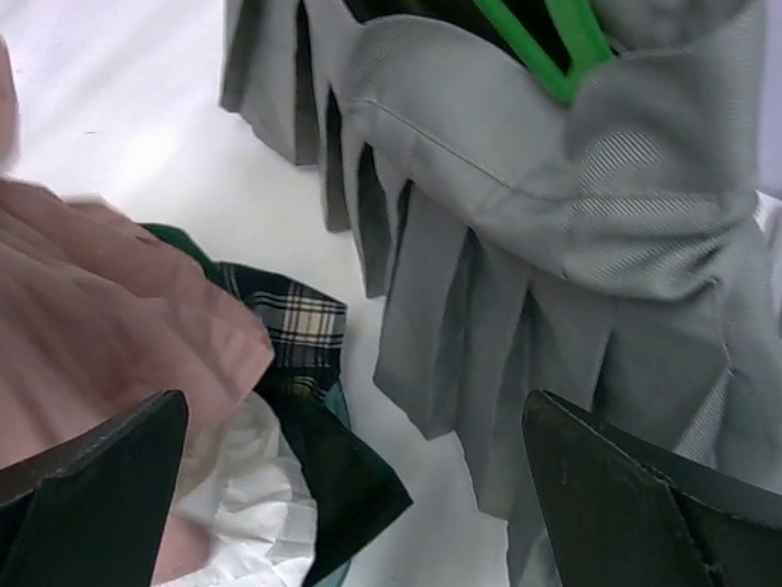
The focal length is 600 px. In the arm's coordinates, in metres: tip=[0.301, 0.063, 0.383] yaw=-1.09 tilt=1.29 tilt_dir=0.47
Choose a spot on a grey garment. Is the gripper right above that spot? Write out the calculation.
Grey garment: at (575, 251)
Where the gripper would land: (347, 519)
Gap right in the picture ≈ 0.067 m
Gap up in the picture ≈ 0.050 m
Picture right, in the arm's axes = (cos(yaw), sin(yaw)) = (cos(-1.09), sin(-1.09)) = (0.462, -0.887)
Picture up, in the arm's axes = (-sin(yaw), cos(yaw)) = (0.887, 0.462)
Move = gap right × picture right + gap up × picture up = 0.067 × (0.462, -0.887) + 0.050 × (0.887, 0.462) = (0.075, -0.036) m
Goal = tip + move = (0.301, 0.063) + (0.075, -0.036) = (0.376, 0.027) m
Length of the move = √(0.075² + (-0.036)²) = 0.083 m
Lined up (within 0.02 m)? 0.083 ≥ 0.02, so no
